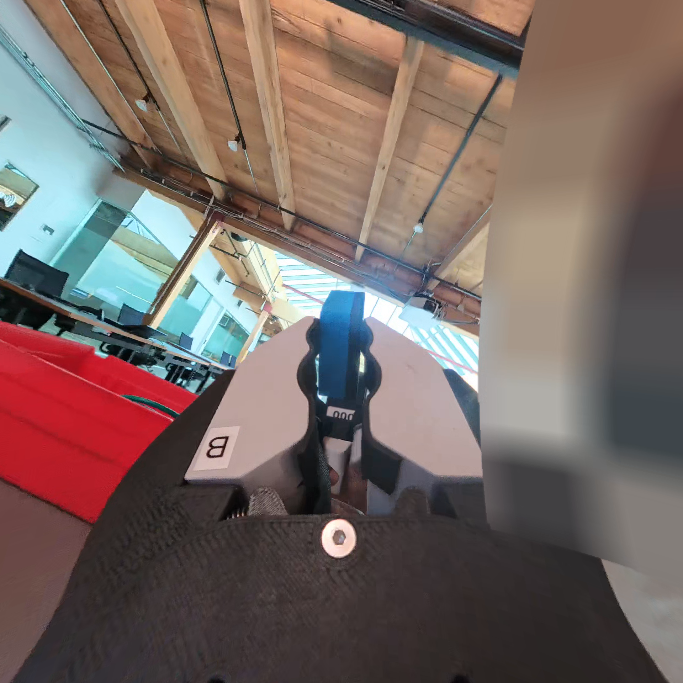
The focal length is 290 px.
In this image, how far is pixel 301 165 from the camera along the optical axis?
3.65m

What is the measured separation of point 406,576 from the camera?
0.04 m

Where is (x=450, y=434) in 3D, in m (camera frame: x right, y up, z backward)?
(0.027, -0.023, -0.072)

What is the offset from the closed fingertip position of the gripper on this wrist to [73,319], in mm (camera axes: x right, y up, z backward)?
(-1859, 142, -1844)

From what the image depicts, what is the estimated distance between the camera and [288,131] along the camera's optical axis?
3239 millimetres

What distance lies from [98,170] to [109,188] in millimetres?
272

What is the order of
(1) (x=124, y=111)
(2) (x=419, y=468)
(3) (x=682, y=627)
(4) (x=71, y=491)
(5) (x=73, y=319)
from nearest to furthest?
(2) (x=419, y=468) → (3) (x=682, y=627) → (4) (x=71, y=491) → (5) (x=73, y=319) → (1) (x=124, y=111)

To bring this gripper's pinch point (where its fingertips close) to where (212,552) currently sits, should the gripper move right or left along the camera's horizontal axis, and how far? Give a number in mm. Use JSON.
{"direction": "left", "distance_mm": 21}

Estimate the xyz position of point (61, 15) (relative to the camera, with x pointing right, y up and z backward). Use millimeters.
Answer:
(-2932, 3408, -2999)

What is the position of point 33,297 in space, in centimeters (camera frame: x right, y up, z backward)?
(-197.9, 28.2, -184.0)

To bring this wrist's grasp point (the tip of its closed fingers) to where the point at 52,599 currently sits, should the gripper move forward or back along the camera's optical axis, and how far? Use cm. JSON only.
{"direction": "forward", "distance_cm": 2.7}

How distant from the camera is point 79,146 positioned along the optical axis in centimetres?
418.5

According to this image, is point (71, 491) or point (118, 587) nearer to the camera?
point (118, 587)

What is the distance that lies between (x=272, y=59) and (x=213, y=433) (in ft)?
11.60

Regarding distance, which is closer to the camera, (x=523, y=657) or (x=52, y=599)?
(x=523, y=657)

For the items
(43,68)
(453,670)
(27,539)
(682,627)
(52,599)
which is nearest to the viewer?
(453,670)

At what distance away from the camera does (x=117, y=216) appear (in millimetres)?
4790

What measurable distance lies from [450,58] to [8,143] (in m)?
5.03

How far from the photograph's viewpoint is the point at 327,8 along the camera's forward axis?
2.10 meters

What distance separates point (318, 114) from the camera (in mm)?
2889

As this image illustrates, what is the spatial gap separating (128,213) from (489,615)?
20.904 feet

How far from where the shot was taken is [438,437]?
0.07m

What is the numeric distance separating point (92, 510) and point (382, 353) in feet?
0.97

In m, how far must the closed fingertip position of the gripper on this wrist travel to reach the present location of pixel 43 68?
5.67

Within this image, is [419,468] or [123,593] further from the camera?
[419,468]

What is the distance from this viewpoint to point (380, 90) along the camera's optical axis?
8.018 ft

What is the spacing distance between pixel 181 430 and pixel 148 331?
3.03 meters
